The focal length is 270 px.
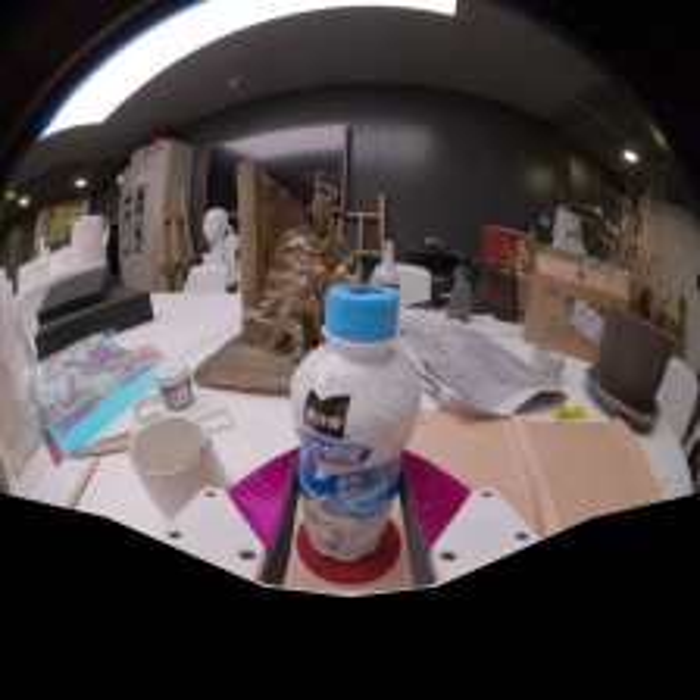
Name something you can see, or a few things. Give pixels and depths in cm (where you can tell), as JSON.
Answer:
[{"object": "water bottle", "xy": [348, 442]}, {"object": "white cup", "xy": [170, 460], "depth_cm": 21.5}, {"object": "papers", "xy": [476, 364], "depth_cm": 51.8}]

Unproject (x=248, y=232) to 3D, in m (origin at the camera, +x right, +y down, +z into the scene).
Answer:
(-0.193, -0.217, 0.453)

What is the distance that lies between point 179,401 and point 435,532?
0.40 m

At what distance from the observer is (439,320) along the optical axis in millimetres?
794

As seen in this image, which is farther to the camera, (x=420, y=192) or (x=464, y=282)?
(x=420, y=192)

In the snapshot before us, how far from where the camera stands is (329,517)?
12.2cm

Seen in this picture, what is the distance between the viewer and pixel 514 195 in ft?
6.10

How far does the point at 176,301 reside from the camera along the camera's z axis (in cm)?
100.9

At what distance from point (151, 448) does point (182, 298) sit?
3.532 feet

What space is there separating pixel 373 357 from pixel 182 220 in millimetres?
3182

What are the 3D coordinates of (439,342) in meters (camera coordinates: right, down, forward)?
(0.205, -0.015, 0.619)

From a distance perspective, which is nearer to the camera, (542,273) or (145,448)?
(145,448)

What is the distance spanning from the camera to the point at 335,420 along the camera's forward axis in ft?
0.31

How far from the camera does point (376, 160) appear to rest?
198.0cm

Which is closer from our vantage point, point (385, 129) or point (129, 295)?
point (129, 295)

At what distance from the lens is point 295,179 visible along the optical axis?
2068 mm

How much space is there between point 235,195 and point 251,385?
2564 mm

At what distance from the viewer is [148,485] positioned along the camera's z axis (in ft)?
0.50
